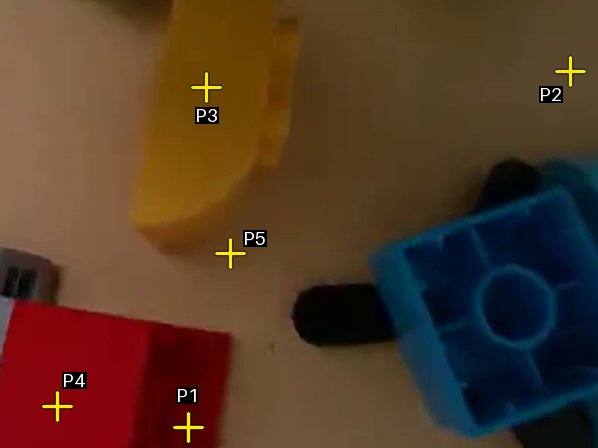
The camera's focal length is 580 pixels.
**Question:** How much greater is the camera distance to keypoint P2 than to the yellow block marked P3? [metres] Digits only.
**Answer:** 0.043

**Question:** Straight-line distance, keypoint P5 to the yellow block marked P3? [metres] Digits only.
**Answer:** 0.040

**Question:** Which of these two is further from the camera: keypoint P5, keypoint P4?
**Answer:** keypoint P5

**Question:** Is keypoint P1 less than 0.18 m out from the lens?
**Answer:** yep

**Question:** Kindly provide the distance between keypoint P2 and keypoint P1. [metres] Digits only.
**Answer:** 0.116

